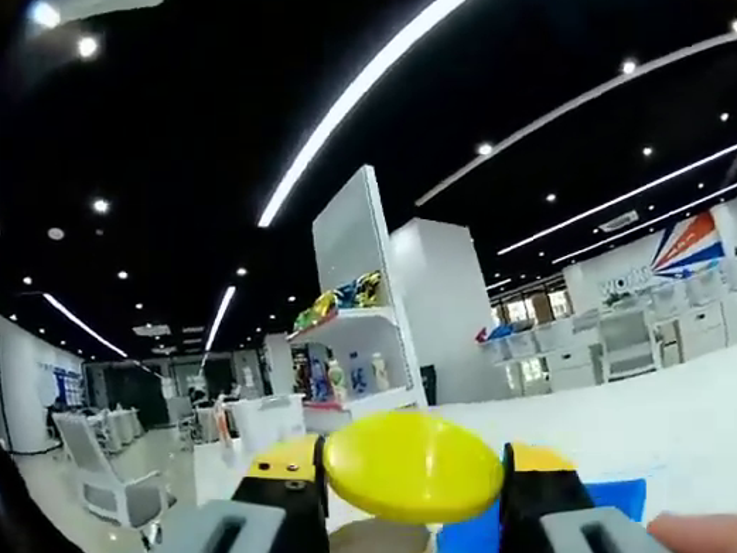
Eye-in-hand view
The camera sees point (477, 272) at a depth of 3757 millimeters.
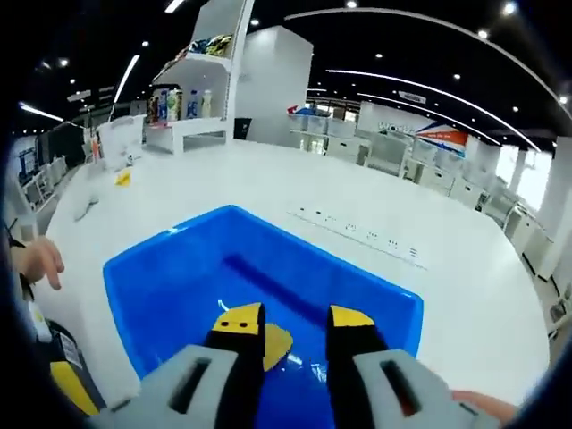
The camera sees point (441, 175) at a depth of 1567 millimeters.
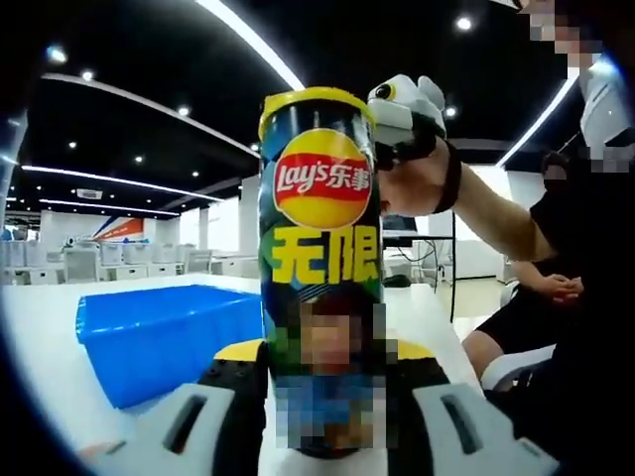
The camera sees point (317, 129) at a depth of 86 millimeters.
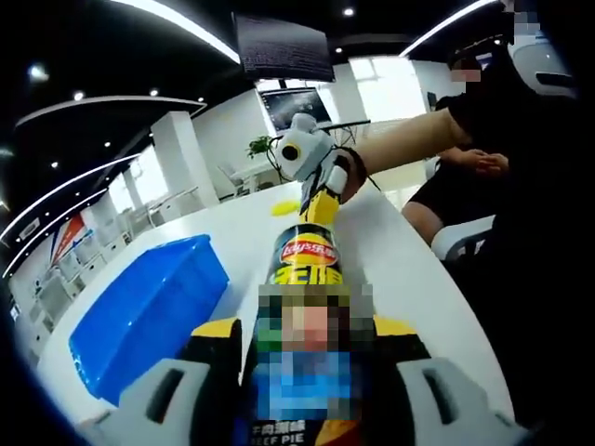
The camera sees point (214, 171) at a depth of 4677 millimeters.
